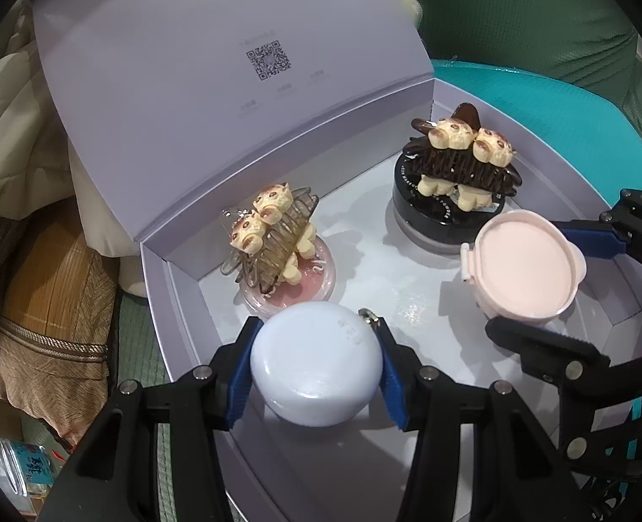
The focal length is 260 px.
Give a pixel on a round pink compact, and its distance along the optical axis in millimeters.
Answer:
(295, 295), 135 millimeters

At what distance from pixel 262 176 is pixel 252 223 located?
0.117 feet

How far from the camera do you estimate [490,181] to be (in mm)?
96

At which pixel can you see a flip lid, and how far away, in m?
(523, 265), 0.093 m

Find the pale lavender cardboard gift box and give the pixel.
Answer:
(408, 469)

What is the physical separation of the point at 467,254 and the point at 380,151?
0.100m

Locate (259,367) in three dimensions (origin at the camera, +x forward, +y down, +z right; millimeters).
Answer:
(82, 37, -21)

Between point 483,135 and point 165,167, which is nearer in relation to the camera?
point 483,135

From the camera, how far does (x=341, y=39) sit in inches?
4.25

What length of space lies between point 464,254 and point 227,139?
12.6cm

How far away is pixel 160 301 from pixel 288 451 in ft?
0.323

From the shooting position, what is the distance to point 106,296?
15.3 centimetres

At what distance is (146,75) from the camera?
0.266 feet

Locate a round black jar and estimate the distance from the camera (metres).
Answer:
(442, 218), 0.117 metres

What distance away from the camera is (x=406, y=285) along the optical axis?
13.7cm

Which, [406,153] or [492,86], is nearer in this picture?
[406,153]

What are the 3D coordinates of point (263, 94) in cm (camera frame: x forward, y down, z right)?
(10.9, -8.4, -2.8)

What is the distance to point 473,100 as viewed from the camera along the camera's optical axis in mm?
125

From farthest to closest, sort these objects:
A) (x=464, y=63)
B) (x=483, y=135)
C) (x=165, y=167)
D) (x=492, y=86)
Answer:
(x=464, y=63)
(x=492, y=86)
(x=165, y=167)
(x=483, y=135)

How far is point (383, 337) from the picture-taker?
3.94 inches

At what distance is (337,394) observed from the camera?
0.253ft
